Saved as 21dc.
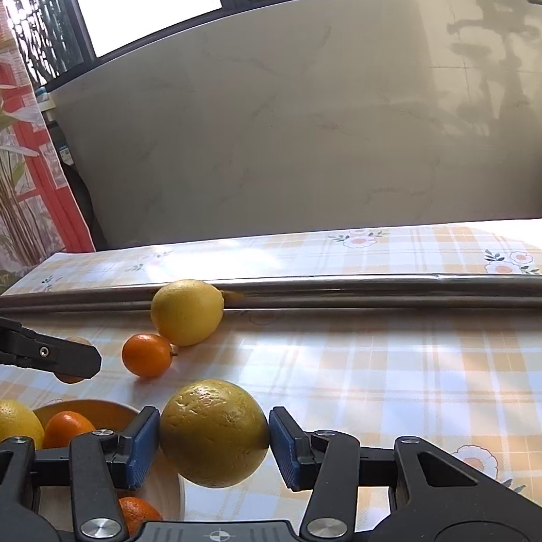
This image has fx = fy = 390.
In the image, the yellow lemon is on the left.
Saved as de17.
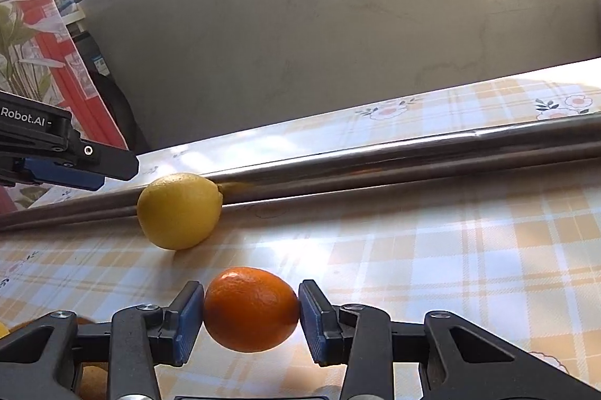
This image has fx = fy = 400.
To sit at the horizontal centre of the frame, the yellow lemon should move right.
